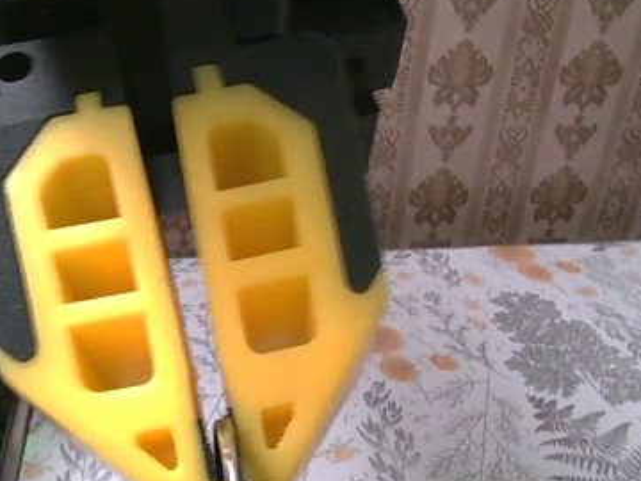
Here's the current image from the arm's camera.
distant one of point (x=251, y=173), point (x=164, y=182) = point (x=164, y=182)
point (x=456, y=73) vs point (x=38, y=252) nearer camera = point (x=38, y=252)
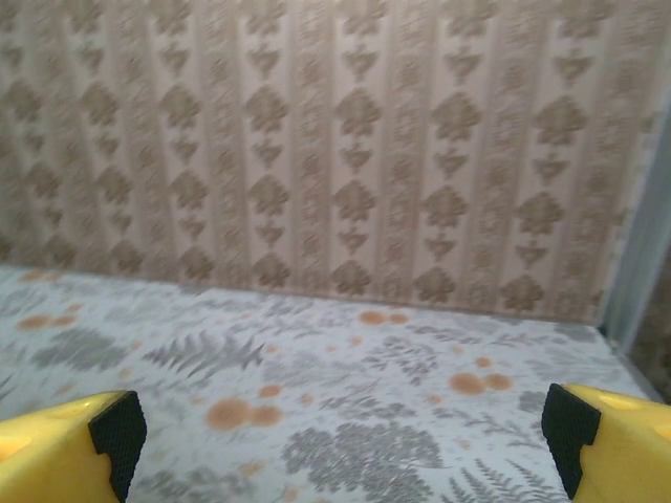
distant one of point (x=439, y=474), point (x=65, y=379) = point (x=65, y=379)
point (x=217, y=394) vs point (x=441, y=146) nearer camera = point (x=217, y=394)
